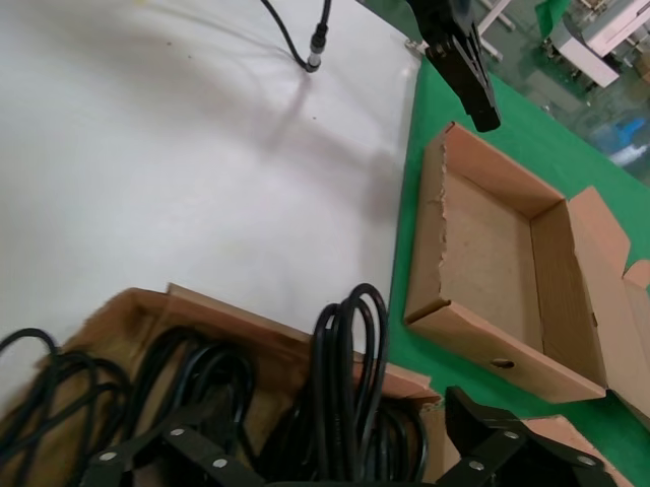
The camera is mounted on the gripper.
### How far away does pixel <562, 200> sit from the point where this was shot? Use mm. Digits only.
478

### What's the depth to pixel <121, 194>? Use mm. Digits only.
294

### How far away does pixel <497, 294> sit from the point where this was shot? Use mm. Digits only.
409

